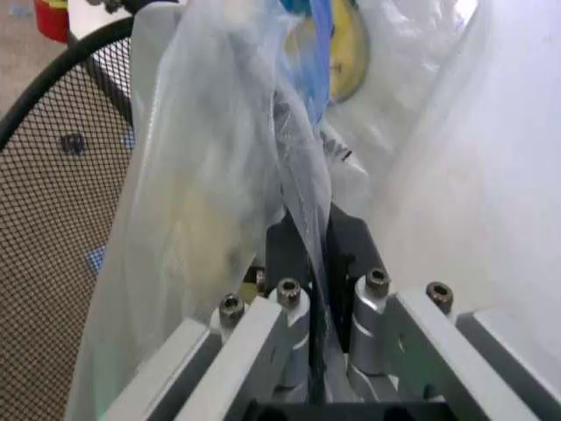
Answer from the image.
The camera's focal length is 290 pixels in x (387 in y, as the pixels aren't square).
Measured point to point, the surface at column 513, row 111 and the surface at column 62, row 94 are 94.6 cm apart.
Measured from the camera, the closer of the surface at column 49, row 125 and the surface at column 357, row 60 is the surface at column 357, row 60.
As the crow flies, the surface at column 348, row 108 to the surface at column 386, row 139 is 5.9 cm.
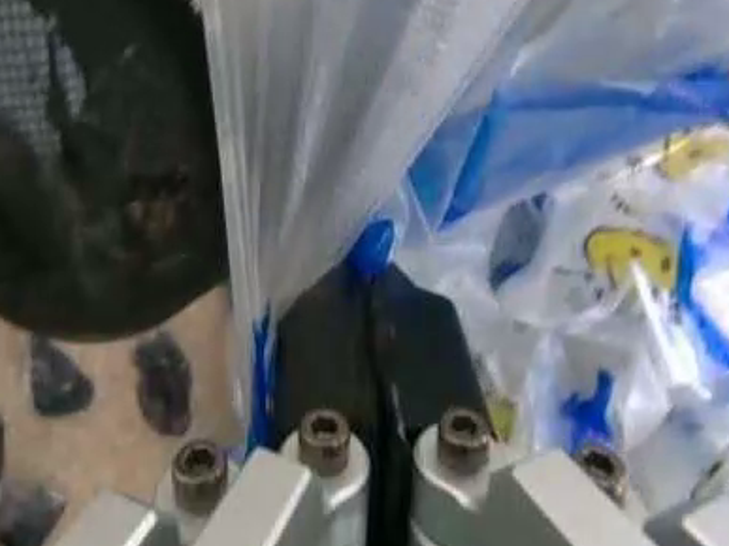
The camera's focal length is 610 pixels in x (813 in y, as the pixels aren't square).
Measured point to point, the surface at column 671, row 223 and the surface at column 579, row 249 are 10.2 cm apart.
As the crow flies, the surface at column 549, row 349 to the surface at column 520, row 354 is 3.0 cm.
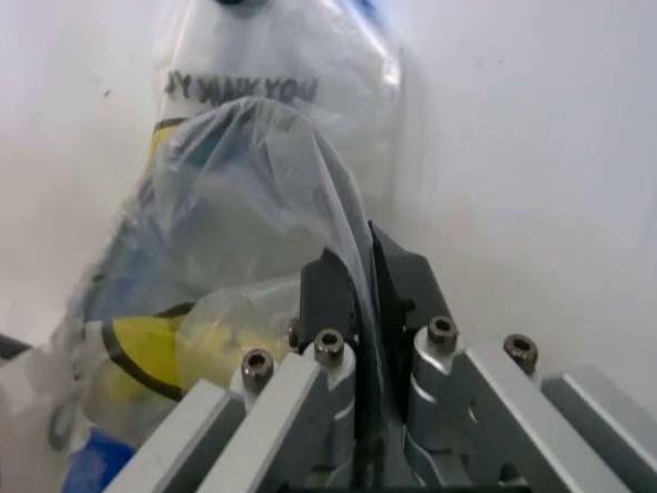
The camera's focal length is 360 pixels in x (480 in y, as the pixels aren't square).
Measured point to point, the surface at column 276, row 211 and the surface at column 138, row 263 are 11.3 cm apart.
As the crow flies, the surface at column 471, row 265 to the surface at column 400, row 59 is 18.2 cm.
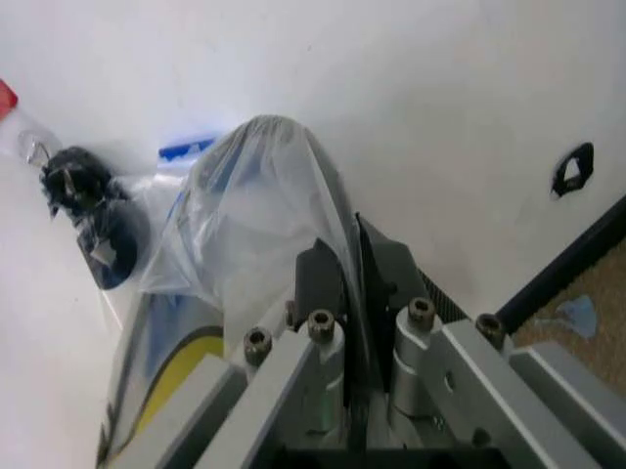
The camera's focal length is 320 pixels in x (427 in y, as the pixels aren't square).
Measured point to point, the surface at column 558, row 256 and the surface at column 257, row 194 are 52.0 cm apart.
As the crow flies, the surface at column 594, row 229 to the surface at column 218, row 65 is 54.7 cm.
